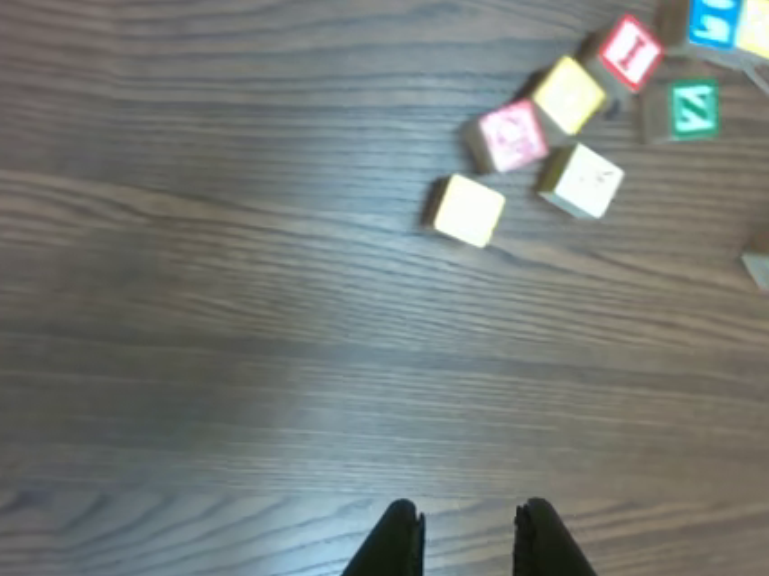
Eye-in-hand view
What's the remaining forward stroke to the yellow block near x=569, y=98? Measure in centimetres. 25.7 cm.
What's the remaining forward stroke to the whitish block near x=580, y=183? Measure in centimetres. 24.8 cm.
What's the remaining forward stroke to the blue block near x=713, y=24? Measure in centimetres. 29.0 cm.
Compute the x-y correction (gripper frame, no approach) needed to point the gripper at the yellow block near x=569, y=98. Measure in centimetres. Right: 5.7 cm / up: 4.3 cm.
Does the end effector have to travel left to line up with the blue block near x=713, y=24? No.
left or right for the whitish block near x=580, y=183 Right.
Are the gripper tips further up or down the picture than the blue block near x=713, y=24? Down.
